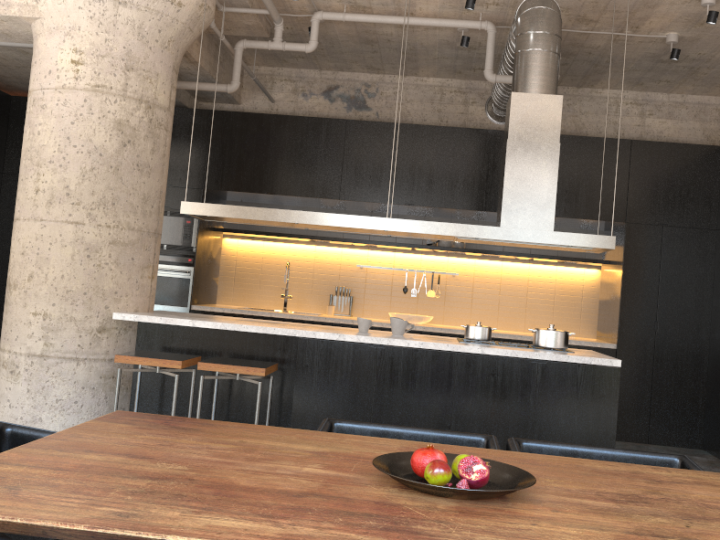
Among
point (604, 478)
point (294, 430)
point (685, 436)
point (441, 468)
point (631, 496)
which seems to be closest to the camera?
point (441, 468)

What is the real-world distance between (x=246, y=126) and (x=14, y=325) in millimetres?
3530

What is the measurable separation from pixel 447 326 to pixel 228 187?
2779 millimetres

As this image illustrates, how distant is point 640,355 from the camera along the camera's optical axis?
8066mm

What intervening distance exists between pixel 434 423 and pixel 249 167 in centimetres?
400

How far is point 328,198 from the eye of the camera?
27.5ft

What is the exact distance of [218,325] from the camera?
5641 millimetres

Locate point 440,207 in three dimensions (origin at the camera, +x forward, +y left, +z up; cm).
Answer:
(829, -83, 64)

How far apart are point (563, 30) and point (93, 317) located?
4.74 meters

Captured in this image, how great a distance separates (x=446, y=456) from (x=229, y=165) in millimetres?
6523

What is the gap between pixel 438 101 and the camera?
9349 millimetres

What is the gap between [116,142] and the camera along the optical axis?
5.81 metres

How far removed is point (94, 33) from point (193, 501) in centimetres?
475

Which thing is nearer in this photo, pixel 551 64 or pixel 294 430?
pixel 294 430

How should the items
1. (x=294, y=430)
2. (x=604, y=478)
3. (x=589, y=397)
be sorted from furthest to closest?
(x=589, y=397) → (x=294, y=430) → (x=604, y=478)

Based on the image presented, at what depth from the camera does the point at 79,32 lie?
5.75 metres

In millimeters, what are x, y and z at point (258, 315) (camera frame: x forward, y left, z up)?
(8429, 1056, -472)

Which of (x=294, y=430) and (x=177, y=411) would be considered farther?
(x=177, y=411)

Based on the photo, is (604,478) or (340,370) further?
(340,370)

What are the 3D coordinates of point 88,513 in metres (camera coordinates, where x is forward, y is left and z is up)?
(1.66, 0.55, -0.49)

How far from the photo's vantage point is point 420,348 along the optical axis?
557 centimetres

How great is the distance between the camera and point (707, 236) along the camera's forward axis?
805 centimetres

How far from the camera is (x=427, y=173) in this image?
8303 mm
